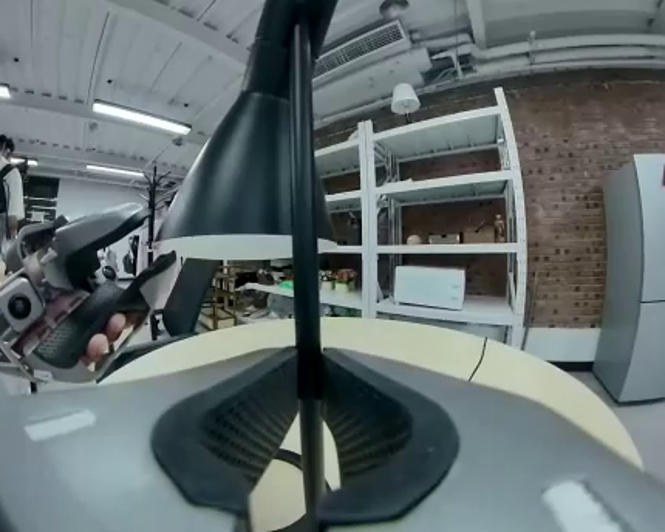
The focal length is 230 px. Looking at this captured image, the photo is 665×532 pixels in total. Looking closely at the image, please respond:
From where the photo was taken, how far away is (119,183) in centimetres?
393.1

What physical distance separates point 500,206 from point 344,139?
1691 millimetres

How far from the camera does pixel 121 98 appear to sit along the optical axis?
1.711 m

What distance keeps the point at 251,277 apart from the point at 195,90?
2.410m

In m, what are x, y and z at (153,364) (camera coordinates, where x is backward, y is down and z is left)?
(-0.457, 0.251, 0.422)

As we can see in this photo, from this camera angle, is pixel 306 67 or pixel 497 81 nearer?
pixel 306 67

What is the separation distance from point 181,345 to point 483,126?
1.976 m

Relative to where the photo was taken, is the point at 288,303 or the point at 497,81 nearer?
the point at 497,81

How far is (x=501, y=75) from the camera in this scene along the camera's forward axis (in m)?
1.365

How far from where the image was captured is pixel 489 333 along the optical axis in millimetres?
1606

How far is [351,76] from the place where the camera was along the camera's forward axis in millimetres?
1648

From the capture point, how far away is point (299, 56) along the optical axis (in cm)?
9.5

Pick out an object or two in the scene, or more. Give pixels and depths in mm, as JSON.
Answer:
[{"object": "thin stem", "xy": [303, 126], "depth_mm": 103}]

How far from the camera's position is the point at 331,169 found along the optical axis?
7.334 ft

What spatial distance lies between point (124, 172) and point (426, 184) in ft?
17.413

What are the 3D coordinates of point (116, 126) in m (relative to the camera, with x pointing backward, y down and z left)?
(-2.264, -2.032, 3.232)

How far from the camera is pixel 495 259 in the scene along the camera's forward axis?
168.9cm

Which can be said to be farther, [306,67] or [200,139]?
[200,139]
